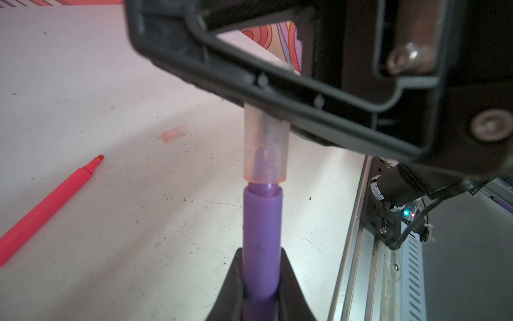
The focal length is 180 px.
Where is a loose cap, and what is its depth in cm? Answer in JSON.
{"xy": [175, 133], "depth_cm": 28.3}
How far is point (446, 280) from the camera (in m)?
0.298
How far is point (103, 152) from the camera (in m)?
0.235
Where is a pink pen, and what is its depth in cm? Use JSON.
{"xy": [47, 205], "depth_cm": 17.7}
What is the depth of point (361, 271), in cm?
26.0
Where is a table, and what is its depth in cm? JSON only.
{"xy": [83, 83], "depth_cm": 28.5}
